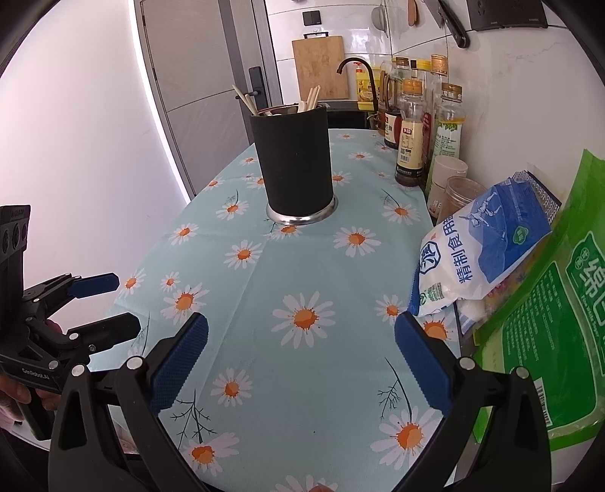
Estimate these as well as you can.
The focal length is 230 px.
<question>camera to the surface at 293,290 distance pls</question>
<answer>262 mm.</answer>
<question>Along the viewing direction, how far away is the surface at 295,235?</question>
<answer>330 mm.</answer>
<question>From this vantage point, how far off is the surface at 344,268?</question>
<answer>275 mm.</answer>
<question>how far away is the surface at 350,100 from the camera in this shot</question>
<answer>1001 mm.</answer>
